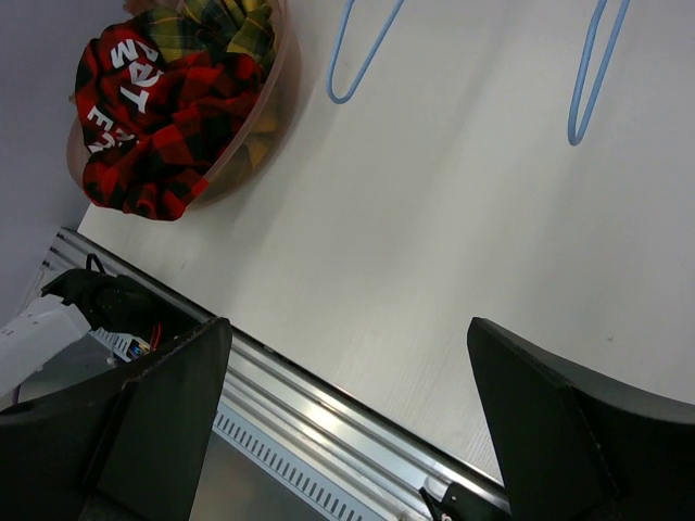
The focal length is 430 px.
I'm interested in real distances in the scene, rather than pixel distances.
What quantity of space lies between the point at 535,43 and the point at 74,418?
0.628 m

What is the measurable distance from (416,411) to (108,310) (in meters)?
0.425

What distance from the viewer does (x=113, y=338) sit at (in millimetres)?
703

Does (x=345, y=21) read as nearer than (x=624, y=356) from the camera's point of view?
No

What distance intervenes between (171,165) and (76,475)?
0.530m

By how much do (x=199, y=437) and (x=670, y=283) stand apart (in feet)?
1.593

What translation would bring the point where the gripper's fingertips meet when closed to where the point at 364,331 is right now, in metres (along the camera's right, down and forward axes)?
(0.018, 0.065, 0.394)

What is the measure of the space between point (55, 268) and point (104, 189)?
0.372 meters

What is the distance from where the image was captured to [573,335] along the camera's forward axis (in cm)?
45.4

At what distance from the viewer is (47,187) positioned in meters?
0.759

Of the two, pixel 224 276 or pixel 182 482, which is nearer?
pixel 182 482

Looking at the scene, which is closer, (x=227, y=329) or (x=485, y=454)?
(x=227, y=329)

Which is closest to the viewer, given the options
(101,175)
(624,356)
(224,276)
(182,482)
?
(182,482)

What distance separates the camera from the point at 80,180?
65.3cm

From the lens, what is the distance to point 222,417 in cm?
59.4

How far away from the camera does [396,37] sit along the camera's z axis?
2.027ft

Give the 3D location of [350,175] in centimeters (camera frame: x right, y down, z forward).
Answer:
(-0.2, -12.6, 59.8)

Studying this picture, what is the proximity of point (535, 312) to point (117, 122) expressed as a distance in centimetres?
59.4

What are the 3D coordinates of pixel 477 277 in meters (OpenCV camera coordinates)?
(0.149, 0.014, 0.505)

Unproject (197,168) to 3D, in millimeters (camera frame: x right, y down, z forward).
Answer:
(-199, -124, 545)

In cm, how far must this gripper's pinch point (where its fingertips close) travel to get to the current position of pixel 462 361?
37.7

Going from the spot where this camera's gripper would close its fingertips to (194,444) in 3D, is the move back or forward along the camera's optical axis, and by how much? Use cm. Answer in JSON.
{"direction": "back", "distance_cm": 3.3}

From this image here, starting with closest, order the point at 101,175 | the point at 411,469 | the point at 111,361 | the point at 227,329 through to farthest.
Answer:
the point at 227,329 → the point at 411,469 → the point at 101,175 → the point at 111,361

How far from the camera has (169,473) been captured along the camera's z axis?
10.0 centimetres

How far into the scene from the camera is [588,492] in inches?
2.92

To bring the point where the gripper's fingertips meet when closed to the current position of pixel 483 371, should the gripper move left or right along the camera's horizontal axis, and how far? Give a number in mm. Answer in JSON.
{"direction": "right", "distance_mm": 43}

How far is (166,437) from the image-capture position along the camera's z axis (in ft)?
0.322
